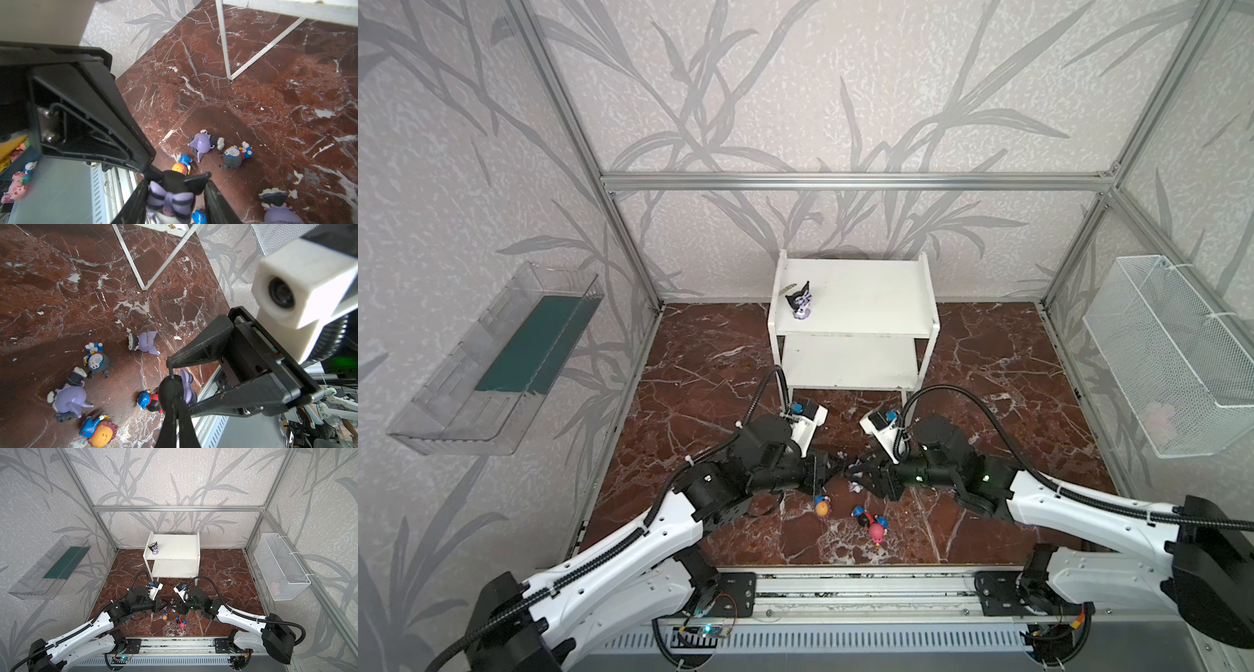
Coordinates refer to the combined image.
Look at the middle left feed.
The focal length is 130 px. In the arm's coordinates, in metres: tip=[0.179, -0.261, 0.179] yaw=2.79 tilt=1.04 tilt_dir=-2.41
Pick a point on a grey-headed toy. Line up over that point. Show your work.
Grey-headed toy: at (98, 360)
Where the gripper would land: (157, 405)
Offset right in the picture ~ -0.040 m
Offset up in the picture ~ 0.053 m
Picture right, in the arm's axes = (cos(yaw), sin(yaw)) = (cos(2.79), sin(2.79)) = (-0.939, 0.344)
Picture up, in the arm's axes = (-sin(yaw), cos(yaw)) = (-0.344, -0.939)
Move = offset right * picture right + offset up * picture up = -0.040 * (-0.939, 0.344) + 0.053 * (-0.344, -0.939) = (0.019, -0.064) m
New position = tip + move = (0.179, -0.261) + (0.019, -0.064) = (0.198, -0.325) m
Distance to move = sqrt(0.019**2 + (-0.064)**2) = 0.067 m
Lined up already (within 0.02 m)? 0.067 >= 0.02, so no
